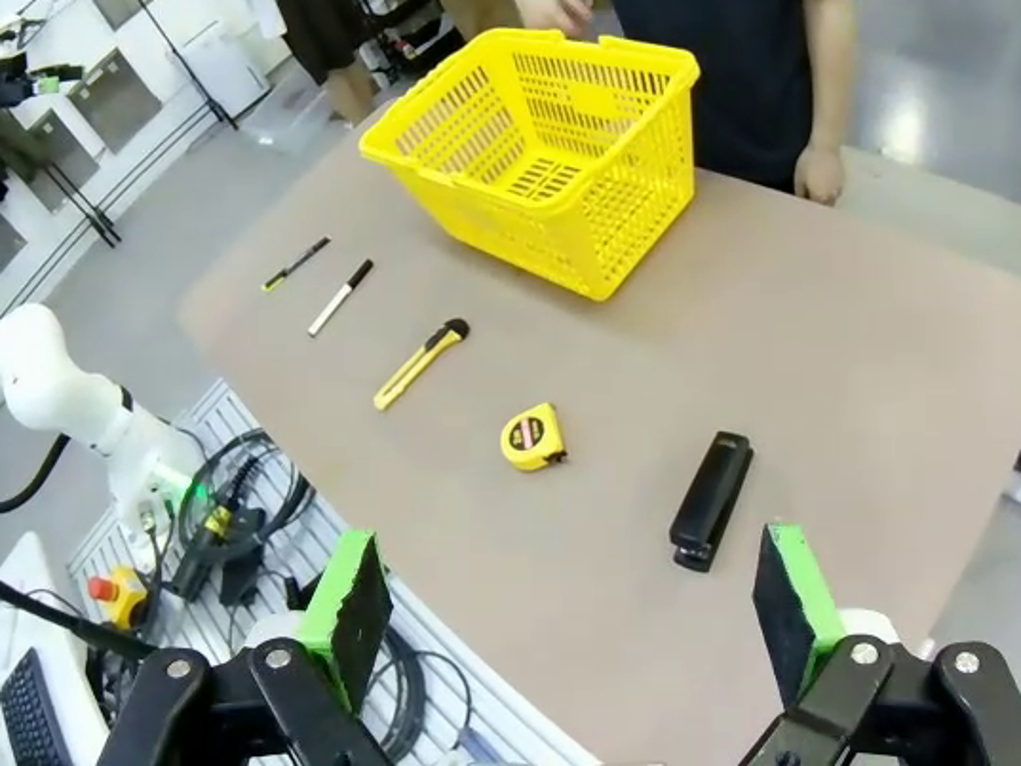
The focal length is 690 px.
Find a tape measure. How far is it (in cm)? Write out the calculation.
Location: (533, 443)
Edges: (503, 452), (559, 429)
Size in the image = sqrt((559 - 503)^2 + (452 - 429)^2) = 61 px
True size: about 6.0 cm
Distance from the camera = focal length * true size / size in the image = 690 * 6.0 / 61 = 67.9 cm
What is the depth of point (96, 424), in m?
0.838
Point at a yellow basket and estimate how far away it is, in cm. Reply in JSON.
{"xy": [542, 143], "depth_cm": 95.4}
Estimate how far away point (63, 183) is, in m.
3.247
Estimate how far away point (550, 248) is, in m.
0.699
